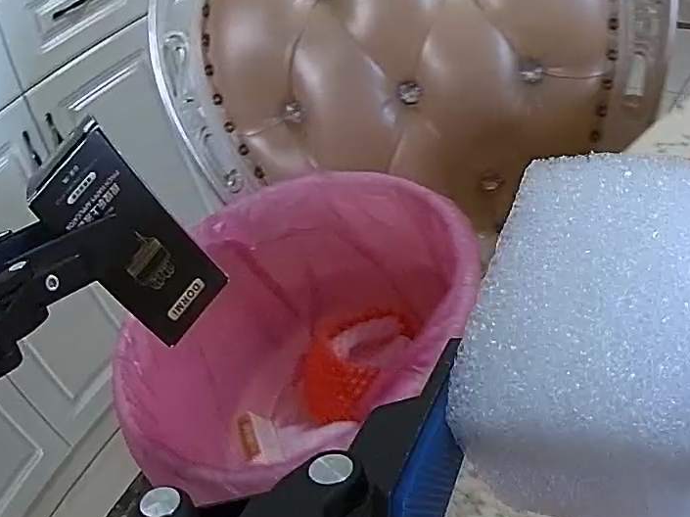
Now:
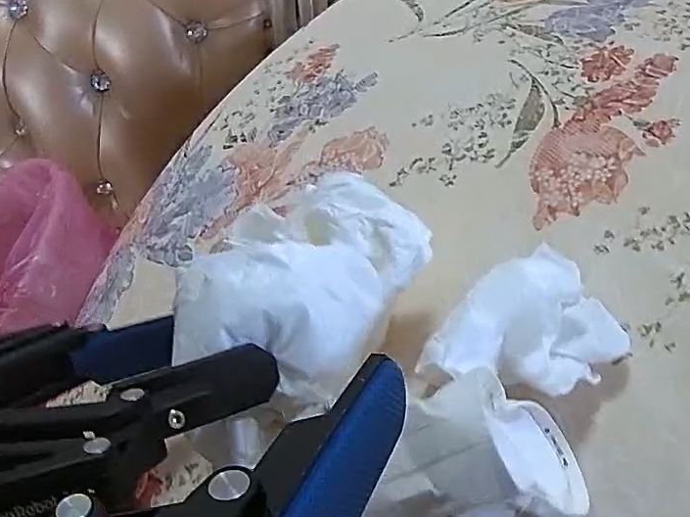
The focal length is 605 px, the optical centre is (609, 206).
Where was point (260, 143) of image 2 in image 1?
out of view
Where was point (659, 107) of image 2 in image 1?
out of view
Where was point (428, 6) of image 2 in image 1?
out of view
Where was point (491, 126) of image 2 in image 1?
out of view
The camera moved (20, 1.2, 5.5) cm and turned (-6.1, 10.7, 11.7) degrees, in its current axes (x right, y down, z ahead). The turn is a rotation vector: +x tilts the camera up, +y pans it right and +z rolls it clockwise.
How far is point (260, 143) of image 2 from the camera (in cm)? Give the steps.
Same point in image 1: out of view, so can't triangulate
Depth by eye ≈ 33.1 cm
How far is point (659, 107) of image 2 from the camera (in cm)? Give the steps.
Same point in image 1: out of view, so can't triangulate
Depth by eye ≈ 31.5 cm
